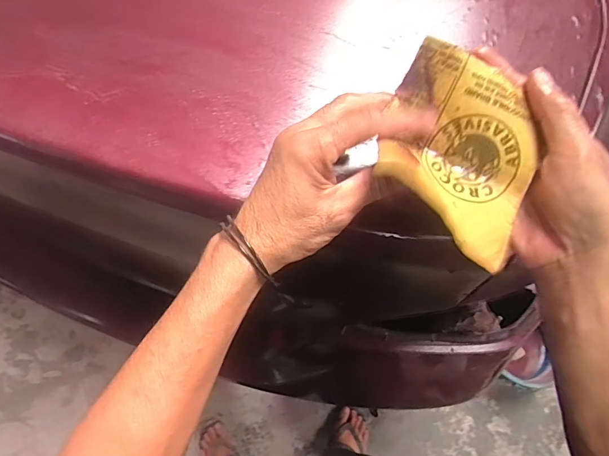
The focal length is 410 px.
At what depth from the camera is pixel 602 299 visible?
29.6 cm

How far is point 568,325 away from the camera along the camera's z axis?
1.020ft

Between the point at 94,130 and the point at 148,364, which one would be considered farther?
the point at 94,130

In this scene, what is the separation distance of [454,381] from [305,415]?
2.430 feet

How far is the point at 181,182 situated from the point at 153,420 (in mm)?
199

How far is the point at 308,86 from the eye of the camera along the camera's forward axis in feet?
1.325

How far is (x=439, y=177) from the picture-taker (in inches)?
11.97

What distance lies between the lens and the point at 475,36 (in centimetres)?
41.9

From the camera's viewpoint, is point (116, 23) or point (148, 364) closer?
point (148, 364)

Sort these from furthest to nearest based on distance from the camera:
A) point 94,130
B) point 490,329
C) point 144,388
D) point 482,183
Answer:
point 490,329 > point 94,130 > point 482,183 > point 144,388

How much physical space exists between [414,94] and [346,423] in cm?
118.3

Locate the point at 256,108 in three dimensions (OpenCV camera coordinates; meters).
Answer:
(-0.048, -0.118, 0.399)

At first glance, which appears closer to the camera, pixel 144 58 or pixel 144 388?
pixel 144 388

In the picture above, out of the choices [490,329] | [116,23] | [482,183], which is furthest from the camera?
[490,329]

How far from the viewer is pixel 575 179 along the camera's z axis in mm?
275

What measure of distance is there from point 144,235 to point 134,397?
236mm

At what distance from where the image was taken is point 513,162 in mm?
300

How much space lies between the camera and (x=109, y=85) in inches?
15.43

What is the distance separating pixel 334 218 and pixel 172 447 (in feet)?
0.635

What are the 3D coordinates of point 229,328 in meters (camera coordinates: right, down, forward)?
(-0.055, 0.074, 0.295)

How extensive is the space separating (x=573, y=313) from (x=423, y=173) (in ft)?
0.494

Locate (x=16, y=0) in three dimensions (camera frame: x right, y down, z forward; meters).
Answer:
(-0.304, -0.239, 0.414)

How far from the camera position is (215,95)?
399mm
